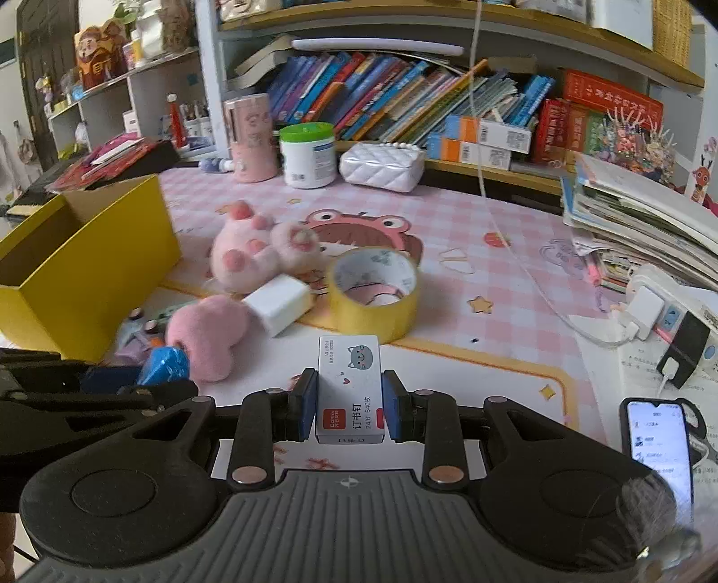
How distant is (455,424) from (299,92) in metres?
0.71

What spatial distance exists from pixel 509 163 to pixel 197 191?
57.5 cm

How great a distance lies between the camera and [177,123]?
2.130 feet

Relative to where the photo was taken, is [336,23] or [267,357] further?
[336,23]

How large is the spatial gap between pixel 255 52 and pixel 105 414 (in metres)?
0.82

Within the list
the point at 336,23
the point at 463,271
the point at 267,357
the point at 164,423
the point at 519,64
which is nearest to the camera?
the point at 164,423

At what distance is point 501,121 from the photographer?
0.49 metres

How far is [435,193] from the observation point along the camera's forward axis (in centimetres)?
51.4

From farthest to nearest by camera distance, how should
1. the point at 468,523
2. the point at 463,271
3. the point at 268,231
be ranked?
the point at 463,271
the point at 268,231
the point at 468,523

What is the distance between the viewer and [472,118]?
476mm

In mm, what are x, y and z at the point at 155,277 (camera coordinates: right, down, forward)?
(-229, -24, 354)

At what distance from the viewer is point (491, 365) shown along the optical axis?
0.26m

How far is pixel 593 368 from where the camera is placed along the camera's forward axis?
0.24 m

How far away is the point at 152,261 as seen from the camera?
34.5cm

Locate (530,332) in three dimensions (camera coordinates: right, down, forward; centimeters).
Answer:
(17.3, 3.3, 28.1)

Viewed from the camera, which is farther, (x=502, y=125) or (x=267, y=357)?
(x=502, y=125)

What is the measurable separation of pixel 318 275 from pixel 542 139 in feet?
1.54

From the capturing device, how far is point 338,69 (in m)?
0.55

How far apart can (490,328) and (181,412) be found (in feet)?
0.90

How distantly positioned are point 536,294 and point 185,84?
3.874 feet

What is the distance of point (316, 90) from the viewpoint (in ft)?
1.92

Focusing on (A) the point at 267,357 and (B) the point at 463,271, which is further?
(B) the point at 463,271

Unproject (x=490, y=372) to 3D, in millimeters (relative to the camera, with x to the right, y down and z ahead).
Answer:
(117, 61, 252)
